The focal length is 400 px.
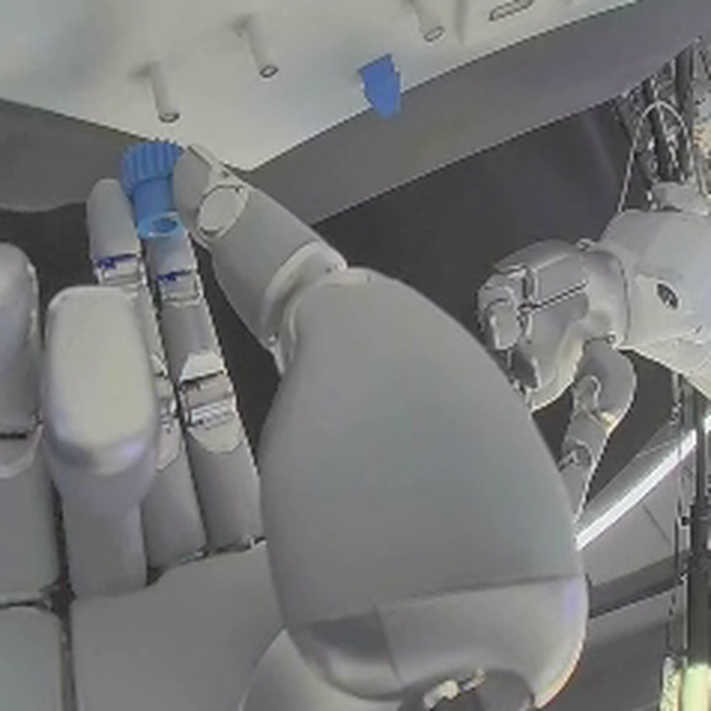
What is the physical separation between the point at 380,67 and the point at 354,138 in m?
0.13

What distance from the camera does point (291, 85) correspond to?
185 mm

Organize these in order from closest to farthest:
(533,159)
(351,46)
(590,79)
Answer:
(351,46)
(590,79)
(533,159)

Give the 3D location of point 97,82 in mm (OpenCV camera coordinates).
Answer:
(-91, -79, 111)

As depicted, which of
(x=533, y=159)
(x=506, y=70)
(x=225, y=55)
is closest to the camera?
(x=225, y=55)

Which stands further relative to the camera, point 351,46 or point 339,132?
point 339,132

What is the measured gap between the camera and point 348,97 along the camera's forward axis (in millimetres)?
230

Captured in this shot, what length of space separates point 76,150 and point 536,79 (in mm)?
373

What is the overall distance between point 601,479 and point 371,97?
4.841ft

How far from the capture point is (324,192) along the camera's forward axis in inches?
19.17

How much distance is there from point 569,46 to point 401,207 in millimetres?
522

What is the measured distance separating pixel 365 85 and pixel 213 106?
0.269 ft

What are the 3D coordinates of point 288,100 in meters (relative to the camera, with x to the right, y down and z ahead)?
(-0.034, -0.112, 0.200)

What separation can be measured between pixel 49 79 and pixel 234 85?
0.283 feet

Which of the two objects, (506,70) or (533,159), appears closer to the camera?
(506,70)

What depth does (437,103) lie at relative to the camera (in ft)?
1.00

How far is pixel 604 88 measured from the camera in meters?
0.45

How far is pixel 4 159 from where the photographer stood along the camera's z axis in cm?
12.1

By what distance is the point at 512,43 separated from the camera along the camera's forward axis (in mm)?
230

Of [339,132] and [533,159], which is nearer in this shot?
[339,132]

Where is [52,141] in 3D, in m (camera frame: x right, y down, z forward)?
(-0.130, -0.074, 0.131)

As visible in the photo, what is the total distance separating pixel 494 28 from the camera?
0.610ft

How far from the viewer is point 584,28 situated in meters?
0.23
